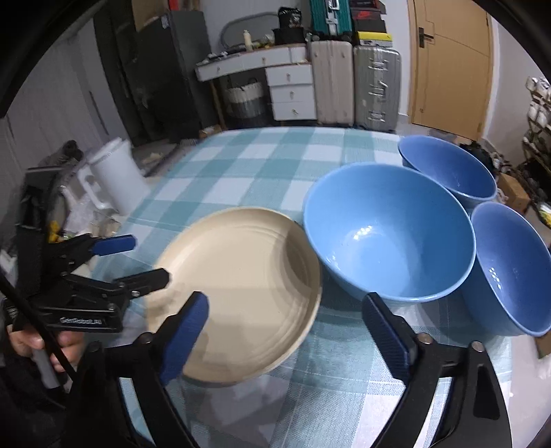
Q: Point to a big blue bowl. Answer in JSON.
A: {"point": [390, 238]}
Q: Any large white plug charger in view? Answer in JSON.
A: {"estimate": false}
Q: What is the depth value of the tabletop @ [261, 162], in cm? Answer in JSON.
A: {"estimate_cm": 46}
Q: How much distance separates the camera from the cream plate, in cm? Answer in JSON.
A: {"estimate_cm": 25}
